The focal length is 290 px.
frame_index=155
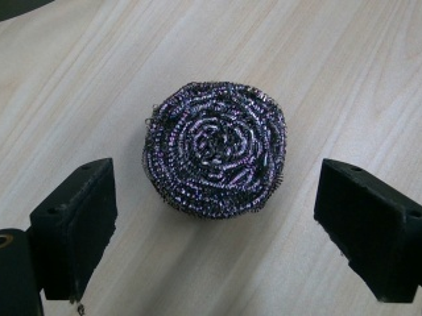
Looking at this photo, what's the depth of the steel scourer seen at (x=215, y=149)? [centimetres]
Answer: 10.5 cm
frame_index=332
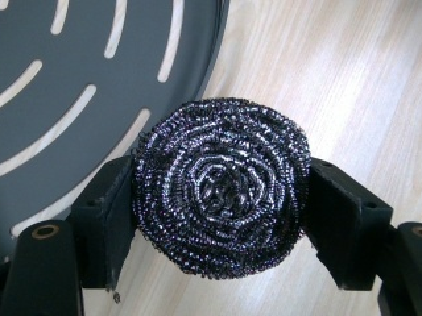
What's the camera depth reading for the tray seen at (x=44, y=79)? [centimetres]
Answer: 18.5 cm
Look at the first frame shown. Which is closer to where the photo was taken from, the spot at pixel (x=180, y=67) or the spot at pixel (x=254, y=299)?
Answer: the spot at pixel (x=254, y=299)
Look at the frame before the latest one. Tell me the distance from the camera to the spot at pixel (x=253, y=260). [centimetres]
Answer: 13.7 cm
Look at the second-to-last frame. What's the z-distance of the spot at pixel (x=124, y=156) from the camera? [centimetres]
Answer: 14.2 cm
